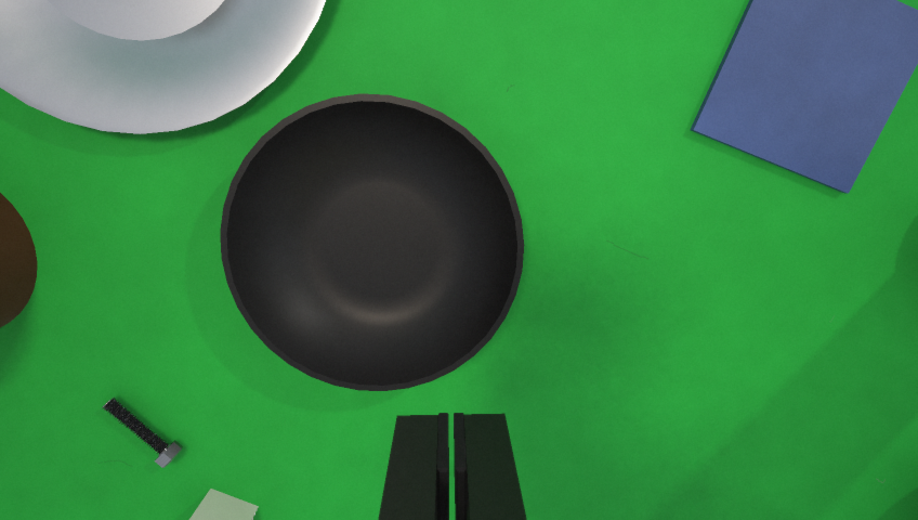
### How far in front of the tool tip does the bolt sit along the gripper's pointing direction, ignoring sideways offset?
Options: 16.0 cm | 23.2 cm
16.0 cm

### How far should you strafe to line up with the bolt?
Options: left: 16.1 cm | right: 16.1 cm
left: 16.1 cm

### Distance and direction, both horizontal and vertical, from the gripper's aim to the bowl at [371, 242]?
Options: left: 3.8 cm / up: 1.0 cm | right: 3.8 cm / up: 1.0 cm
left: 3.8 cm / up: 1.0 cm

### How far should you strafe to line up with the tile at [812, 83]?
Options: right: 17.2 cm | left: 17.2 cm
right: 17.2 cm

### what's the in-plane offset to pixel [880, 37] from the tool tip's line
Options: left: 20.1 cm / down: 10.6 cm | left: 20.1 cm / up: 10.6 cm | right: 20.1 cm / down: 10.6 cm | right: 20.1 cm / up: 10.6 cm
right: 20.1 cm / up: 10.6 cm

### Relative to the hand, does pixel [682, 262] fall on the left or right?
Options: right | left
right

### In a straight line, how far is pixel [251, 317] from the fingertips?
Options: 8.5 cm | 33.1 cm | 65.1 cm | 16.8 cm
16.8 cm

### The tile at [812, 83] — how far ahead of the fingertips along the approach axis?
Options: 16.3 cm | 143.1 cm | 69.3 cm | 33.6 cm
16.3 cm

